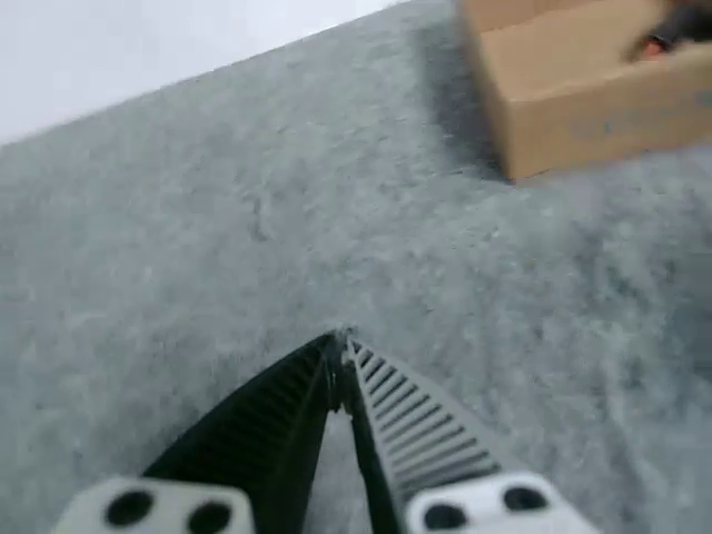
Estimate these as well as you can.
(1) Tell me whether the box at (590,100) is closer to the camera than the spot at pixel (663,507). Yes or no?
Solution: No.
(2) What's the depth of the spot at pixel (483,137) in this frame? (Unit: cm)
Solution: 29.2 centimetres.
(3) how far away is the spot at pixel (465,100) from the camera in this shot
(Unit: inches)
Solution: 12.4 inches.
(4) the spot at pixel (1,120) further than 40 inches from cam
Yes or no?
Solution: No.
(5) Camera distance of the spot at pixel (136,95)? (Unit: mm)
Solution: 440 millimetres.
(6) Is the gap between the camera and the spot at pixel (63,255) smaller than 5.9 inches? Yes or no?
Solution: No.
